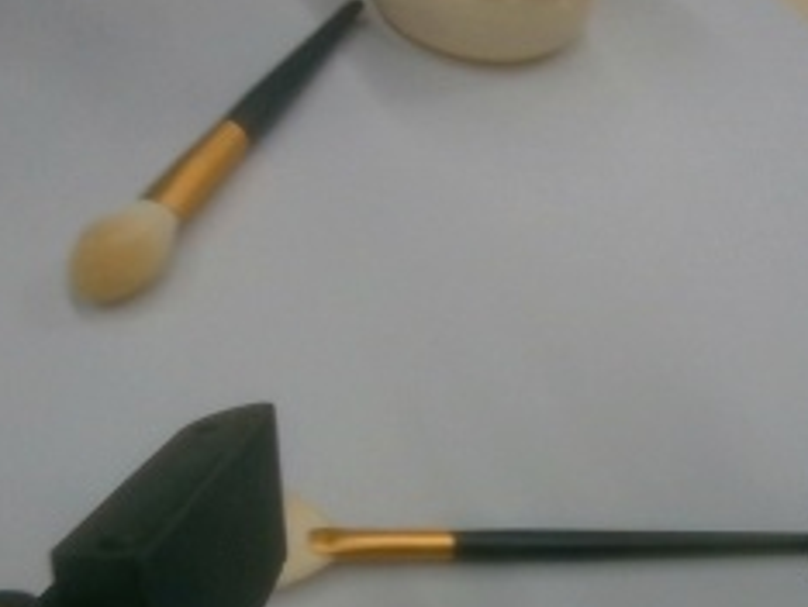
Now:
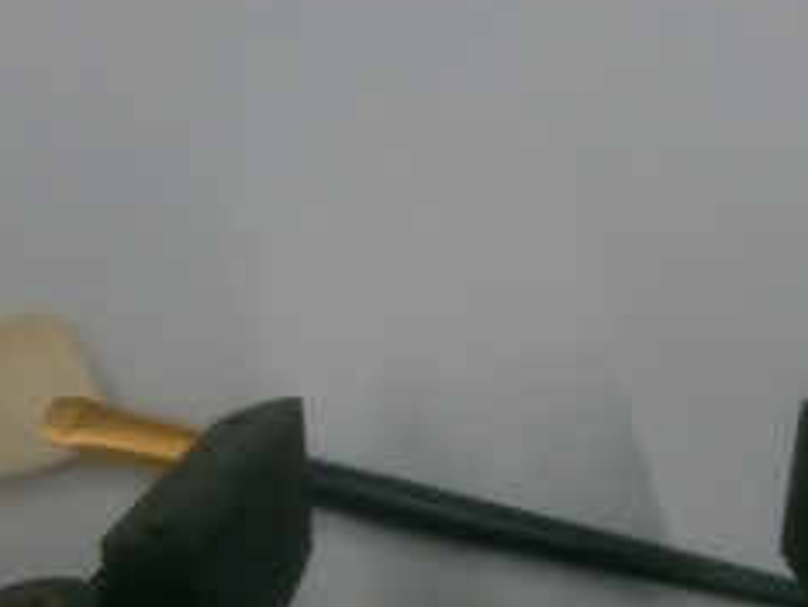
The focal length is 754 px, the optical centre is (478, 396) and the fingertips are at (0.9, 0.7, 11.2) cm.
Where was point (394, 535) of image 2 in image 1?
[496, 568]
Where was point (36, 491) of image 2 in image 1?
[310, 593]
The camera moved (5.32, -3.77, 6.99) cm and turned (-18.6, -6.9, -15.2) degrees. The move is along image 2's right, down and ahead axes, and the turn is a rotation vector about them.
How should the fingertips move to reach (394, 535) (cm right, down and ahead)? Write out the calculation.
Match in image 1: (496, 568)
Lens distortion: small
Without the rotation = (496, 568) rotated by (18.6, 6.9, 15.2) degrees = (573, 334)
Disparity in y = 334 − 535 = -201 px
Pixels from centre = 334 − 396 = -62 px
Depth = (focal length × move down − pixels from centre × move ahead) / disparity = (754 × (-3.77) − (-62) × 6.99) / (-201) = (-2842.58 − (-433.38)) / (-201) = -2409.2 / (-201) = 12.0 cm
Right of the camera = (x − centre x) × depth / focal length = (394 − 478) × 12.0 / 754 = -1.3 cm
Down from the camera = (y − centre y) × depth / focal length = (535 − 396) × 12.0 / 754 = 2.2 cm
Offset = (right, down, depth) − fingertips = (-1.3, 2.2, 12.0) − (0.9, 0.7, 11.2) = (-2.2, 1.5, 0.8) cm
Is that point where the fingertips would close? maybe
